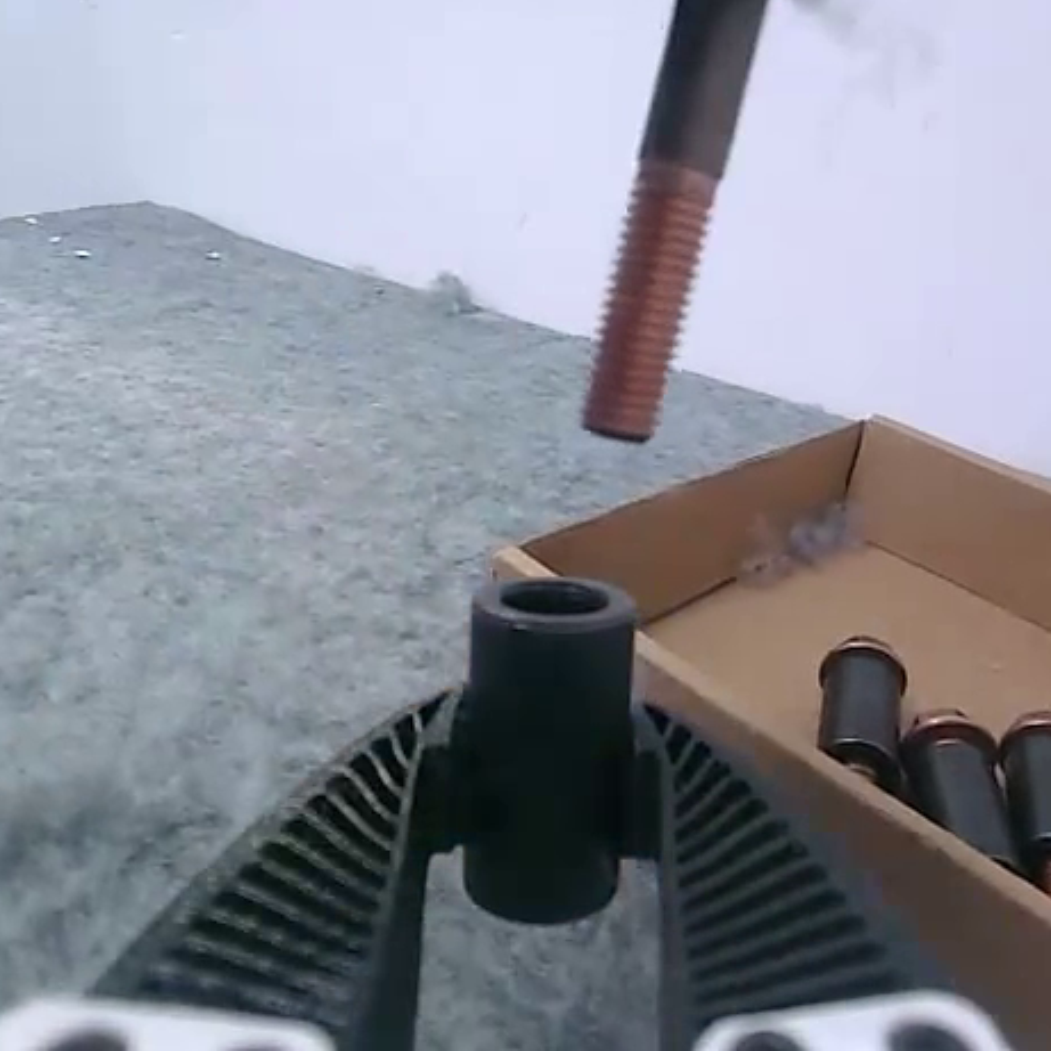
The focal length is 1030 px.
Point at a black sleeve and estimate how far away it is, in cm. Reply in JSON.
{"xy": [550, 721], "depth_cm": 11.5}
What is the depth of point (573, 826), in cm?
11.9
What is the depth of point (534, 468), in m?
0.398
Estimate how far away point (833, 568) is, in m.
0.340
